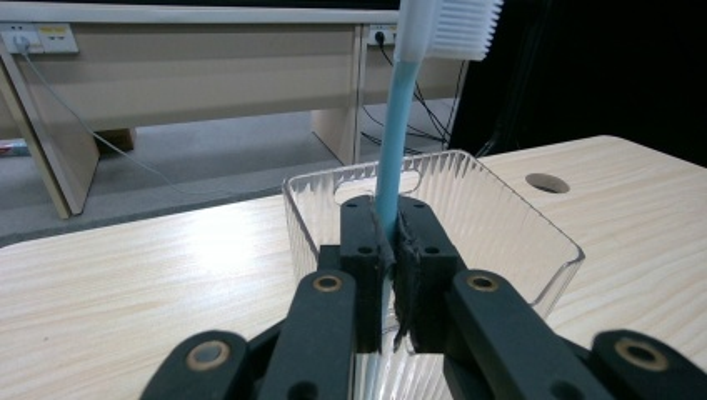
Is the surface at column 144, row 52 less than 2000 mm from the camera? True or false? True.
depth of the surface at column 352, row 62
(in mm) 1560
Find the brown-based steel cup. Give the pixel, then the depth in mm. No brown-based steel cup visible.
